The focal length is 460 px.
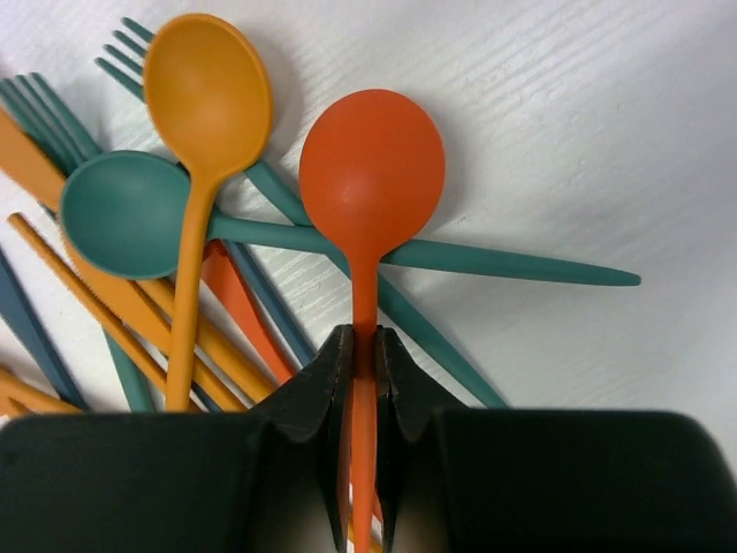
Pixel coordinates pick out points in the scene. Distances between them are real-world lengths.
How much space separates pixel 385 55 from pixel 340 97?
1.8 cm

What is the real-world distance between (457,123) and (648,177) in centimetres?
5.9

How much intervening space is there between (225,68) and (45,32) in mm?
68

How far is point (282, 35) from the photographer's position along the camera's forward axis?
0.135 meters

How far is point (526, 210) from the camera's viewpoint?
0.140 m

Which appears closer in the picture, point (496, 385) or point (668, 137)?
point (668, 137)

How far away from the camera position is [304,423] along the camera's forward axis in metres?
0.073

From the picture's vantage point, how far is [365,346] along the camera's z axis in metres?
0.135

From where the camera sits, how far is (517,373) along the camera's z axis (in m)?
0.155

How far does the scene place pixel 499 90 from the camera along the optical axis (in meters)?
0.131

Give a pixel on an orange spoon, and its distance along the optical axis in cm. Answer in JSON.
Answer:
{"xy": [371, 177], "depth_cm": 11.9}

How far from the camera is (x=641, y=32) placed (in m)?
0.123

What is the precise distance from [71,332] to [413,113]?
0.153m

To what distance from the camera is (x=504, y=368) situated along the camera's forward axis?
6.12 inches

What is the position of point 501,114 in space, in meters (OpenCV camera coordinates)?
(0.040, -0.047, 0.133)

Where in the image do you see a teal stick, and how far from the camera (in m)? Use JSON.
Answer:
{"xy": [507, 265], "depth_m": 0.135}

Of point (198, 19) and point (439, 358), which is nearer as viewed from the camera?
point (198, 19)

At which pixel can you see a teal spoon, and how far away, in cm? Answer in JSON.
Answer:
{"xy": [121, 212], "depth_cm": 14.6}

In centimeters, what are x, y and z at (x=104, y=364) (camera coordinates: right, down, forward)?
(-10.2, 3.5, 17.7)

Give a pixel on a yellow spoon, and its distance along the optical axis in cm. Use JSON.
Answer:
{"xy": [209, 86], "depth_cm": 13.0}
